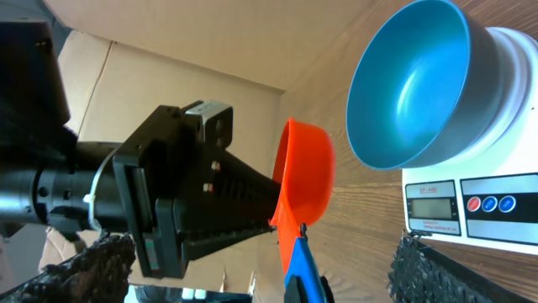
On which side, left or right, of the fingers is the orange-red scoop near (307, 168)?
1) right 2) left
1
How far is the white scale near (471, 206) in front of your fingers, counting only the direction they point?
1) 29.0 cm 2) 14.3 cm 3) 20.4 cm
2
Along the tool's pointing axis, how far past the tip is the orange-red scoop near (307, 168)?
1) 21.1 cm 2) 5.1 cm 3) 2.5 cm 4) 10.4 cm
2
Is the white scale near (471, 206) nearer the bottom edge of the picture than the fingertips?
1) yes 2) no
2
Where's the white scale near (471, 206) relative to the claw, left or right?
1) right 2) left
1
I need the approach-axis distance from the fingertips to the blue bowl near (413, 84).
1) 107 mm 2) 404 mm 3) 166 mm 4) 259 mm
4
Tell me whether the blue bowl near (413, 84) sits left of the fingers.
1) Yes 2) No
2
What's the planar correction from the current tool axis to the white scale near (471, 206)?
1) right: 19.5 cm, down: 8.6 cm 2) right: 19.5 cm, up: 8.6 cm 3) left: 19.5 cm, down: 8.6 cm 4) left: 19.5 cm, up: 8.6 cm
1
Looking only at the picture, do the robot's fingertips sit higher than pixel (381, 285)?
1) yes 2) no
1
